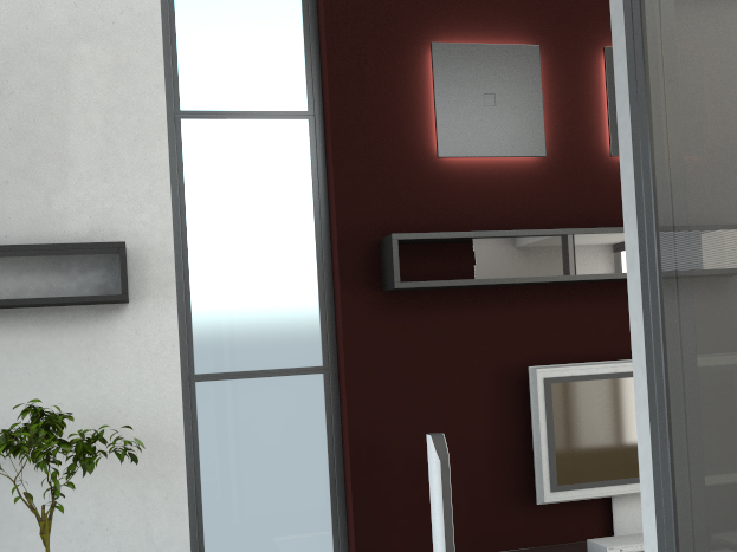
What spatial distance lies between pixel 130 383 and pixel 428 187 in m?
2.01

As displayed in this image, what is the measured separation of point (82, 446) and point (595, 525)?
3.06 m

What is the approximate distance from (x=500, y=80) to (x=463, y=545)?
9.04 feet

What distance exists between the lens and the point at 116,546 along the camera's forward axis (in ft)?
18.5

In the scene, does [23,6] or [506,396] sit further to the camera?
[506,396]

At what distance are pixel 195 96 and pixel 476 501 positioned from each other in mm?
2848

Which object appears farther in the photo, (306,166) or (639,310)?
(306,166)

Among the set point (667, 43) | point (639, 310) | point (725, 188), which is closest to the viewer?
point (725, 188)

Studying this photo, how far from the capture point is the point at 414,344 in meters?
6.08

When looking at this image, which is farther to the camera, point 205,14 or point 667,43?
point 205,14

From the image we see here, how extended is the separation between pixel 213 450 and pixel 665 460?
15.1ft

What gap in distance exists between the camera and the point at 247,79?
245 inches

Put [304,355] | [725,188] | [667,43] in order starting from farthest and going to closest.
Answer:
[304,355] > [667,43] > [725,188]

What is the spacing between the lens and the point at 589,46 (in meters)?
6.45

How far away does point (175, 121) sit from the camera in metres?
6.10

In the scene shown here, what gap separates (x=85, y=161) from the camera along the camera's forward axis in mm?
5777

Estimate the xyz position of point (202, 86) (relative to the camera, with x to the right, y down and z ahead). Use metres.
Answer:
(-0.94, -1.08, 6.15)

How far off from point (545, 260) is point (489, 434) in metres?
1.08

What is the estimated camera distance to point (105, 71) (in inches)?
230

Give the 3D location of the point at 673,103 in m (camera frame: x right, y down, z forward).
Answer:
(0.48, -0.27, 1.62)

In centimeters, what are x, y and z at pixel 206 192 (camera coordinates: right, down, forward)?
(-92, -48, 611)

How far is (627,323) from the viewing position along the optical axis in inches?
251

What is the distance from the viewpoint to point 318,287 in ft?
20.3
